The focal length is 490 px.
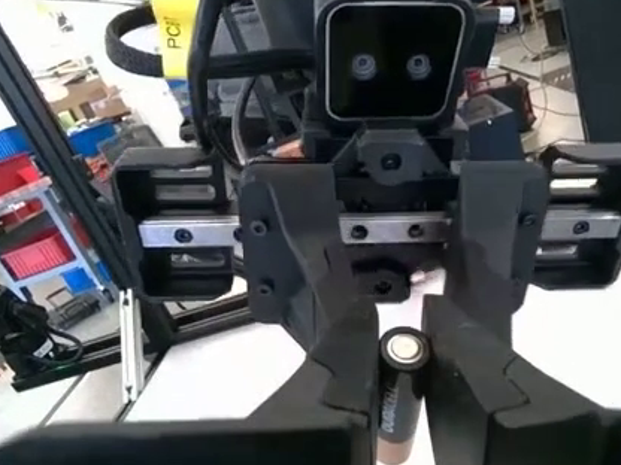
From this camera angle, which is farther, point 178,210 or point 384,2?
point 178,210

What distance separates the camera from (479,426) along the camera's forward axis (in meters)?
0.060

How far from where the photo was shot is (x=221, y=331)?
0.709 metres

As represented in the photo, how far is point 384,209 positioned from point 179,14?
3.93 inches

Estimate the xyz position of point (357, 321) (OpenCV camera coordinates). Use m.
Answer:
(0.009, 0.017, 0.090)

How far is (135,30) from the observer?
18.7 cm

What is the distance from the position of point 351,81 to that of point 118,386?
0.634 meters

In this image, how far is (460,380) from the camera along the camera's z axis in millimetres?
67

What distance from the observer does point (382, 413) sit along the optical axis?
0.093 m

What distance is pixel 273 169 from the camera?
0.149 meters

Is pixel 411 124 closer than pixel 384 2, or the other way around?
pixel 384 2

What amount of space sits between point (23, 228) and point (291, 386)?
429.4cm

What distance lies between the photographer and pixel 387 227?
17.1cm

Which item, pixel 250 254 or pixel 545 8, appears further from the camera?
pixel 545 8

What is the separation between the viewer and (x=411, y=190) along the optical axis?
0.171 m

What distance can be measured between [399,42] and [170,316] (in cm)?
64.5

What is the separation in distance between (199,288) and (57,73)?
502.8cm

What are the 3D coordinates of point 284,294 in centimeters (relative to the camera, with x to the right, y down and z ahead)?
(-0.8, 2.1, 16.4)

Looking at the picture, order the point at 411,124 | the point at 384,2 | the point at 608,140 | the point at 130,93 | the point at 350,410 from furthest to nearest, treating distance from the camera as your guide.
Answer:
the point at 130,93 > the point at 608,140 > the point at 411,124 > the point at 384,2 > the point at 350,410

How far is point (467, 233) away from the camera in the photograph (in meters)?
0.143

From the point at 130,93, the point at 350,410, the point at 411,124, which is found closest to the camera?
the point at 350,410

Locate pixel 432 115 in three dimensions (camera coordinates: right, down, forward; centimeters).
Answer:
(4.4, -4.2, 17.1)

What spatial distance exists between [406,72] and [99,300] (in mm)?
3777
